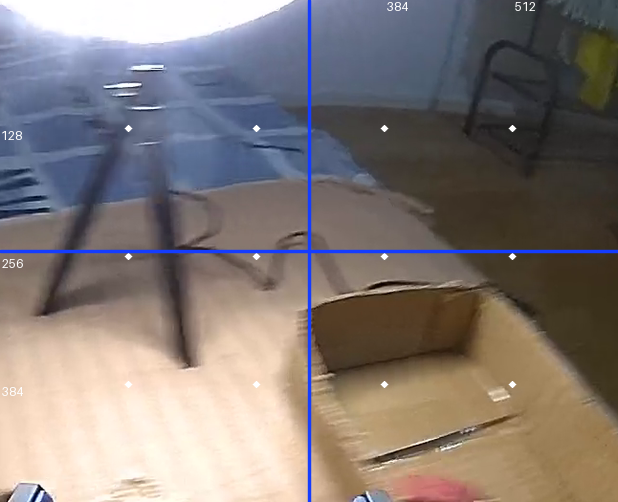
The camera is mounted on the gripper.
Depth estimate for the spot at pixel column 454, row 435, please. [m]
0.38 m, roughly.
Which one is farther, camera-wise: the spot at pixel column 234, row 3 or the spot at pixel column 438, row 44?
The spot at pixel column 438, row 44 is deeper.
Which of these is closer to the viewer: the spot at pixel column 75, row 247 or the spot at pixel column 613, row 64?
Going with the spot at pixel column 75, row 247.
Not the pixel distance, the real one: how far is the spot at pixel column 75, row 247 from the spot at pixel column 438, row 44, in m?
About 1.97 m apart.
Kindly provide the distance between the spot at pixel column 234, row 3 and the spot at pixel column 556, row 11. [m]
Looks like 1.87 m.
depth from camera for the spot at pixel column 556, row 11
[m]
1.80 m.
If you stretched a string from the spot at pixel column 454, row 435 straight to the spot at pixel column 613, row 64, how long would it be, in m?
Roughly 2.01 m in a straight line.
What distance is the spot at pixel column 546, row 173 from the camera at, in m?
Roughly 1.92 m from the viewpoint.
